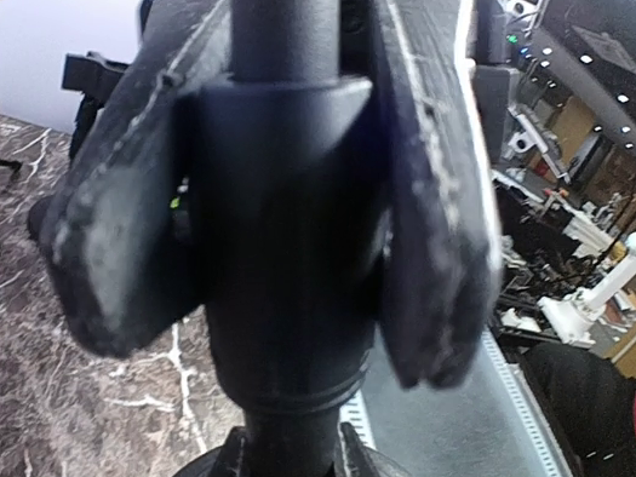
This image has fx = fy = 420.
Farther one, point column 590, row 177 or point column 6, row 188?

point column 590, row 177

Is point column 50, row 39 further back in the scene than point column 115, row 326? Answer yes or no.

yes

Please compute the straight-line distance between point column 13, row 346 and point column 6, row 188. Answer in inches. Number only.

10.7

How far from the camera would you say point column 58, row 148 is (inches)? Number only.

23.8

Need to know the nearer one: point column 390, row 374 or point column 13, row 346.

point column 13, row 346

